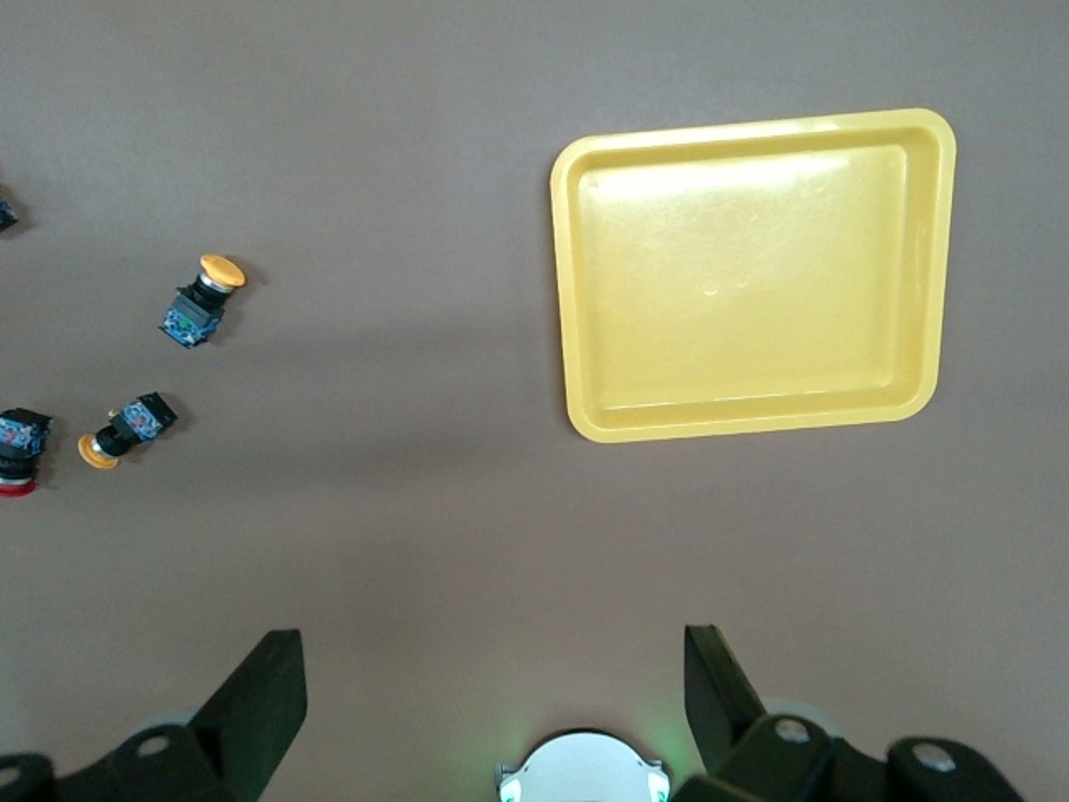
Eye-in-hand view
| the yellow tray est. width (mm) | 333 |
